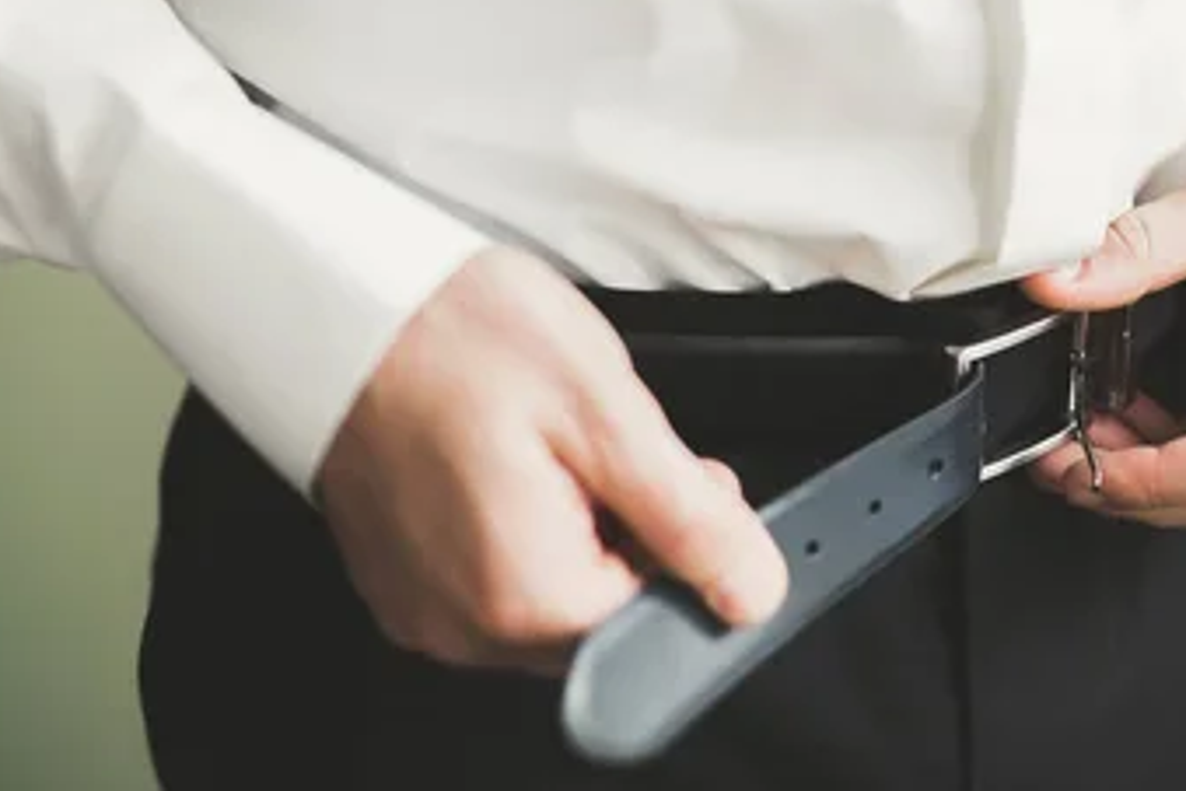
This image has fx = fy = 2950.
To fit around the belt buckle @ (1082,379), the fingers should spread 4.3 cm.
